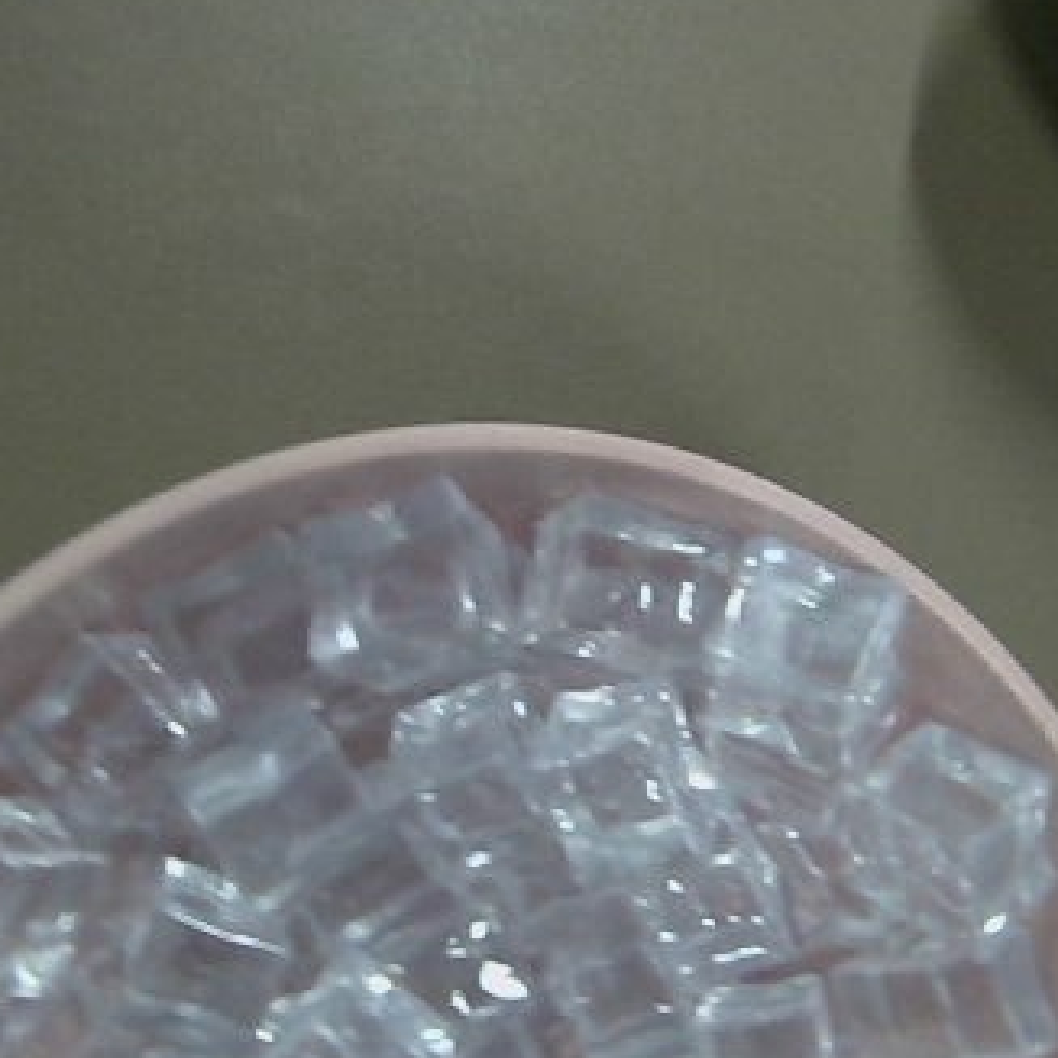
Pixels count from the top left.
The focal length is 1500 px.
To grasp the ice at pixel [626, 587], the gripper must open about 2.7 cm.
In this image, the depth of the ice at pixel [626, 587] is roughly 21.2 cm.
The distance between the lens and the settled cube at pixel [807, 671] is 20.3 cm.
